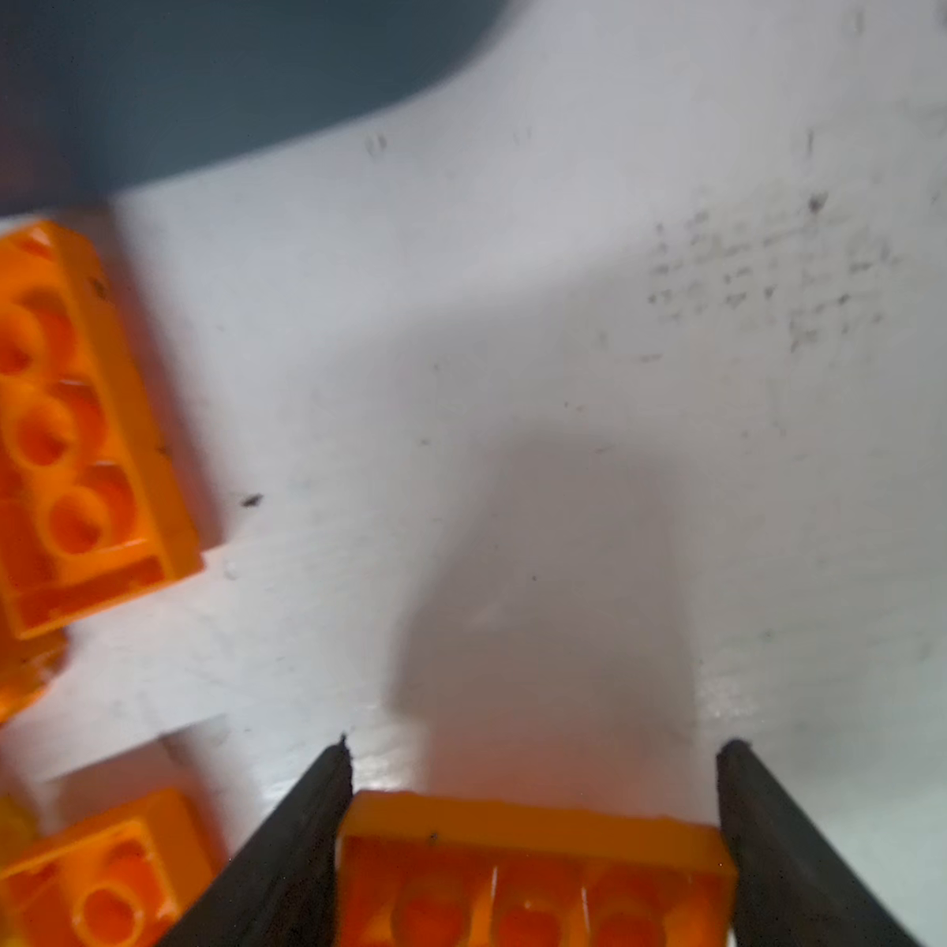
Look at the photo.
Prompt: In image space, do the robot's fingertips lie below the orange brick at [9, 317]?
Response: yes

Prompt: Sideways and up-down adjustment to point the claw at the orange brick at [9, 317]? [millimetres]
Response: left 99 / up 67

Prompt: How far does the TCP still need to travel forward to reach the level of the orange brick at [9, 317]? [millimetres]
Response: 37

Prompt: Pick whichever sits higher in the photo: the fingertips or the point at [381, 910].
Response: the fingertips

